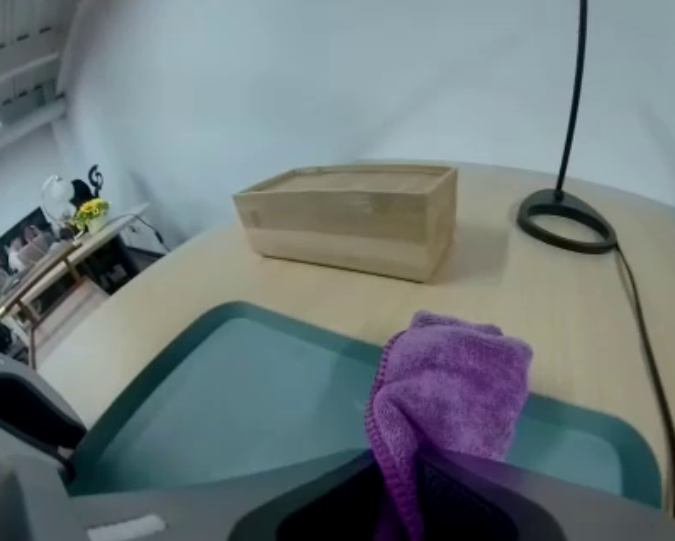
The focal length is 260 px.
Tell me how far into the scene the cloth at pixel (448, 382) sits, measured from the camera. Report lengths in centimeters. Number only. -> 9.1
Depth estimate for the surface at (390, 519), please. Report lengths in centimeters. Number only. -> 7.2
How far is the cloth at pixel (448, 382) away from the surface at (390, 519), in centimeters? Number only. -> 6.5
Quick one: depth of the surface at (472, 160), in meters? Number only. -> 0.648
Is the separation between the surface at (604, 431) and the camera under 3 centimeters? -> no
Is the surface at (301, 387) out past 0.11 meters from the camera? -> yes
